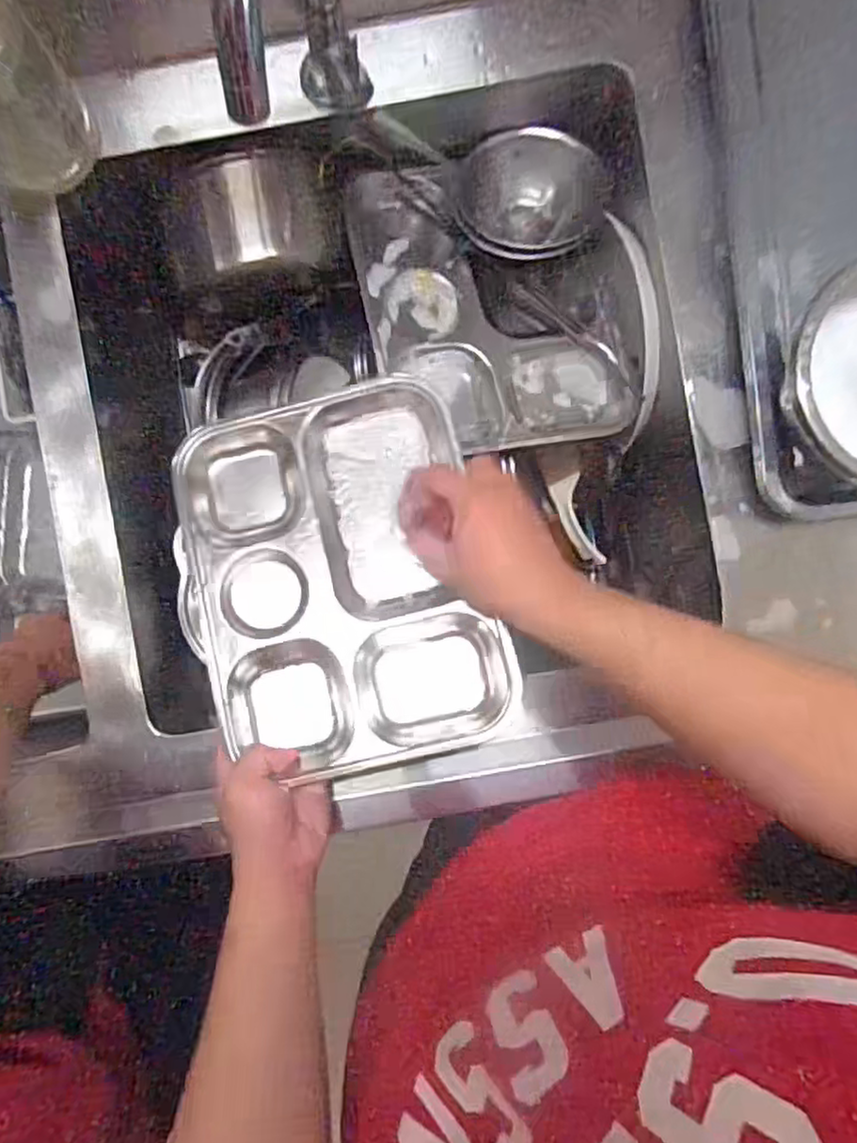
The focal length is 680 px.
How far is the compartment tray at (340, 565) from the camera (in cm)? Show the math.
Endpoints: (290, 405), (390, 768)
Physical span ≈ 30.4 cm
Apparent span = sqrt((390 - 290)^2 + (768 - 405)^2) = 377 px
Distance from the camera = focal length * physical span / apparent span = 680 * 30.4 / 377 = 54.8 cm
